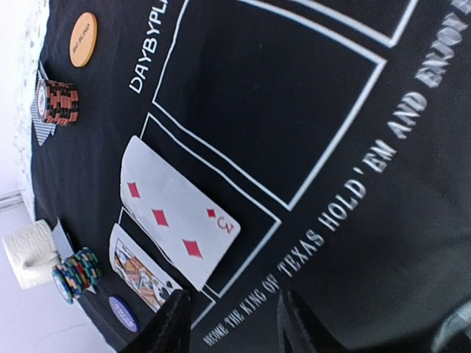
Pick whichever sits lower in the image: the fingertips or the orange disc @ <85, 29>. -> The fingertips are lower in the image.
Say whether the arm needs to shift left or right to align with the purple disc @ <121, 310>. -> Left for the purple disc @ <121, 310>.
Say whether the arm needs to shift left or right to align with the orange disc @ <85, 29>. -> Left for the orange disc @ <85, 29>.
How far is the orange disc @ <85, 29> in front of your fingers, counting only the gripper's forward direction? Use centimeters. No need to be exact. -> The orange disc @ <85, 29>: 13 centimetres.
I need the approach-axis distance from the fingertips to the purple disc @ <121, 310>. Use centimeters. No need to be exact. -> Estimated 7 centimetres.
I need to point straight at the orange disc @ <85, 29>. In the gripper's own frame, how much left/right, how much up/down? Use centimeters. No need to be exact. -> Aligning the claw with the orange disc @ <85, 29> in the end effector's frame takes 12 centimetres left and 13 centimetres up.
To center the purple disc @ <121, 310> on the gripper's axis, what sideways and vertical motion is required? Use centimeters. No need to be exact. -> Move the gripper 12 centimetres left and 14 centimetres down.
